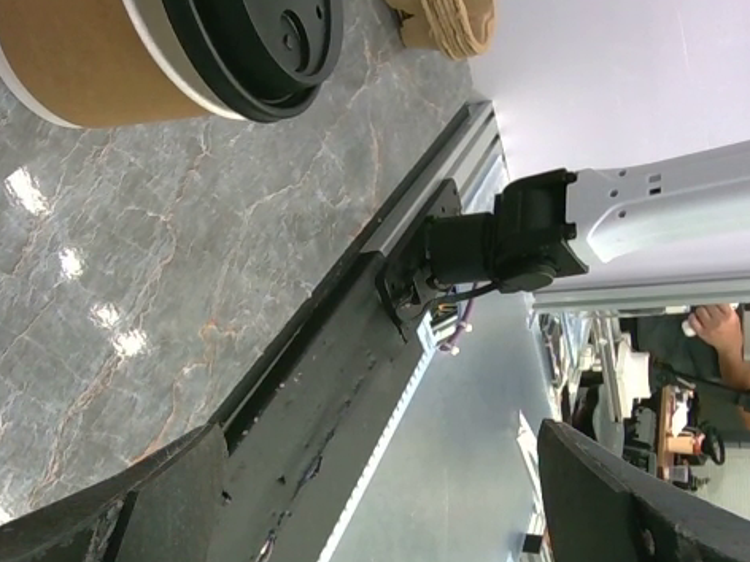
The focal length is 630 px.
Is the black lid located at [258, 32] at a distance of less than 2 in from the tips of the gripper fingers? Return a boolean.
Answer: false
